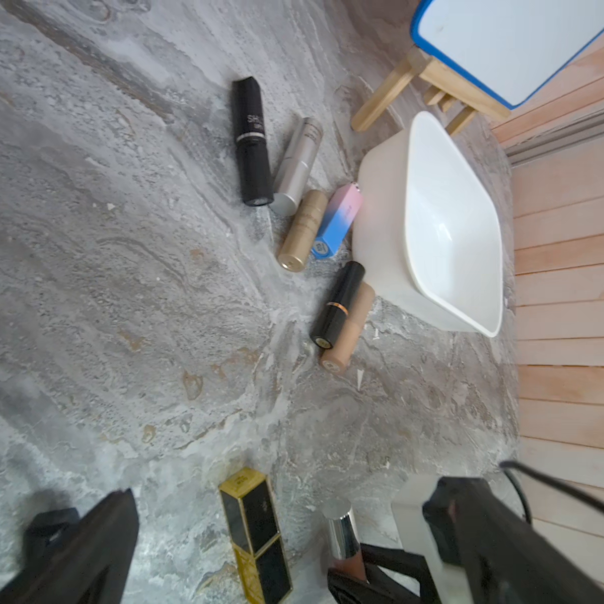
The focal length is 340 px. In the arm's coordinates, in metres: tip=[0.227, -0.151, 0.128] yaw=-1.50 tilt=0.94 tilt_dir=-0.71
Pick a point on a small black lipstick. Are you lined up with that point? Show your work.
Small black lipstick: at (248, 101)
Where the gripper would land if lowered straight down: (142, 437)
Error right in the picture ~ 0.047 m
Error up in the picture ~ 0.195 m
Picture right, in the arm's axes = (cos(yaw), sin(yaw)) = (cos(-1.50), sin(-1.50)) = (0.071, -0.997)
Picture up, in the arm's axes = (-sin(yaw), cos(yaw)) = (0.997, 0.071)
Move = error right * picture right + error up * picture up = 0.047 * (0.071, -0.997) + 0.195 * (0.997, 0.071) = (0.198, -0.033) m
New position = tip + move = (0.227, -0.151) + (0.198, -0.033) = (0.425, -0.184) m
Length of the move = sqrt(0.198**2 + (-0.033)**2) = 0.201 m
Lined up (within 0.02 m)? 0.201 >= 0.02, so no
